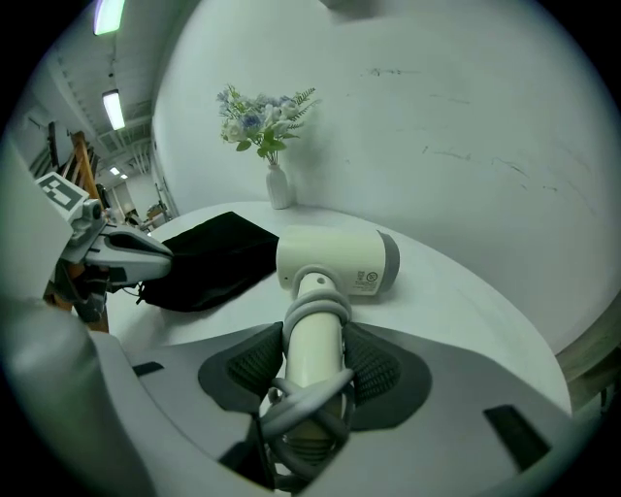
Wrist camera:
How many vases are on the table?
One vase.
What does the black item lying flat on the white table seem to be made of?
It seems to be made of soft fabric.
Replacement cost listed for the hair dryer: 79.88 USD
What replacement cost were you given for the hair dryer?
79.88 USD
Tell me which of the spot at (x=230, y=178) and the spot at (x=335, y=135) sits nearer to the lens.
The spot at (x=335, y=135).
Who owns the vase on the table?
I can't tell from the photo who owns the vase.
